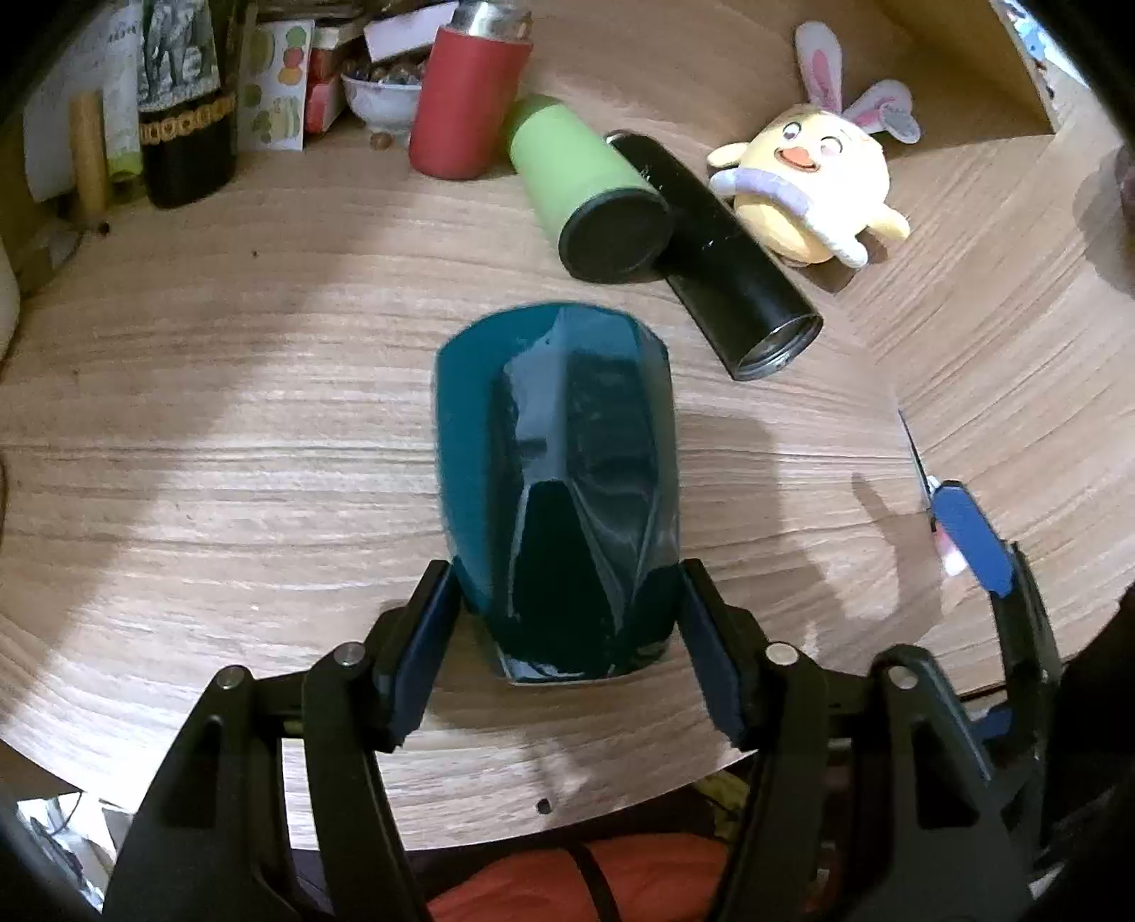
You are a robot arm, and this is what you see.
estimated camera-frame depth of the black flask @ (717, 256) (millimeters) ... 211
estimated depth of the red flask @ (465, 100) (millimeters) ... 190
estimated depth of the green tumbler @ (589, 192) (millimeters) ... 184
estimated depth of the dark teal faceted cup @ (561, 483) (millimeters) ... 92
